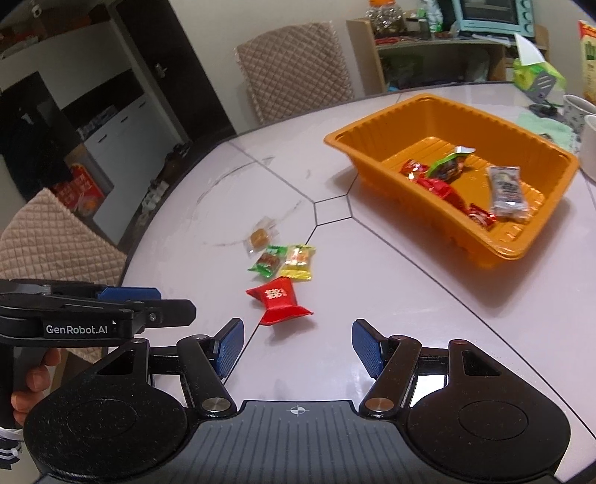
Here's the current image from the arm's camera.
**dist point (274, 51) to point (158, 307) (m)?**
Estimated: 1.17 m.

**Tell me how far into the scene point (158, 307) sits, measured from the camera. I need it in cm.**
Its depth is about 16 cm.

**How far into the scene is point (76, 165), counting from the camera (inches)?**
Somewhere near 65 in.

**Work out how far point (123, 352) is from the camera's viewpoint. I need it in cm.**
Roughly 7 cm.

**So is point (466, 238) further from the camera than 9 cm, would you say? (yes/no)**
yes

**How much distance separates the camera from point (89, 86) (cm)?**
Point (89, 86) sits about 161 cm away.

